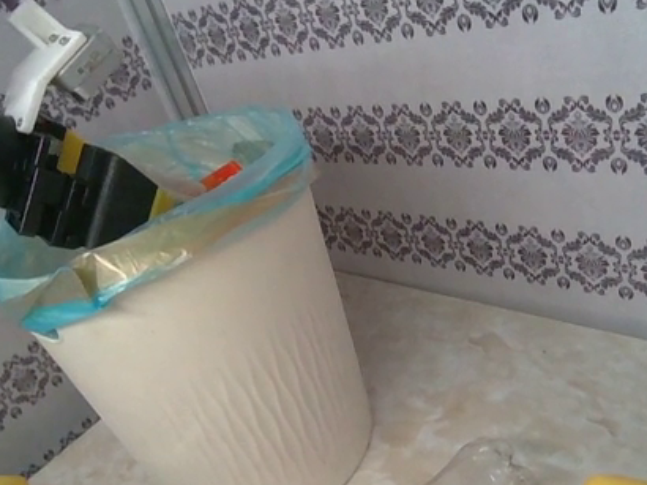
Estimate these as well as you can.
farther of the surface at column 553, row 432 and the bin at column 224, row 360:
the surface at column 553, row 432
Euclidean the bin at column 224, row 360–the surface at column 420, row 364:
0.286 m
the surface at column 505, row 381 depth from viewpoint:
0.598 m
